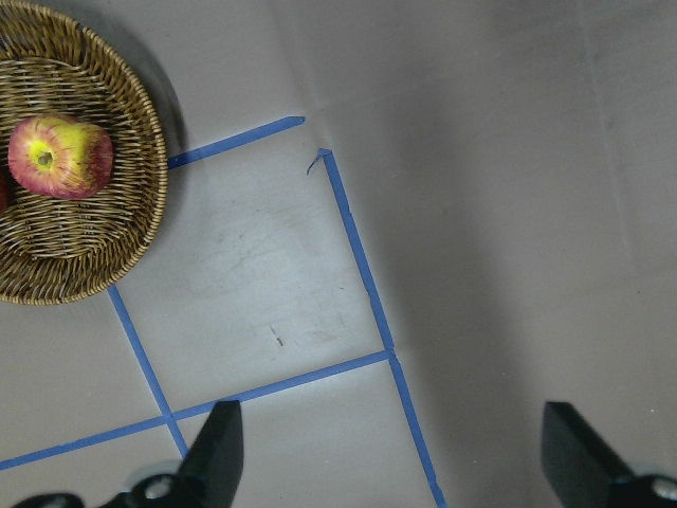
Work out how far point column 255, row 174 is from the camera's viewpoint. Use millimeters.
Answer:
442 mm
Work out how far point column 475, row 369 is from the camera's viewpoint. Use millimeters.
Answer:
482 mm
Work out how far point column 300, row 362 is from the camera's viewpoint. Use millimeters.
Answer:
485 mm
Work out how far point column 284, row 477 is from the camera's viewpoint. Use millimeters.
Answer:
516 mm
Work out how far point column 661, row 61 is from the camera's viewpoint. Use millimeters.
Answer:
411 mm
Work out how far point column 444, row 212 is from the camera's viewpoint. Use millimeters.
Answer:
445 mm
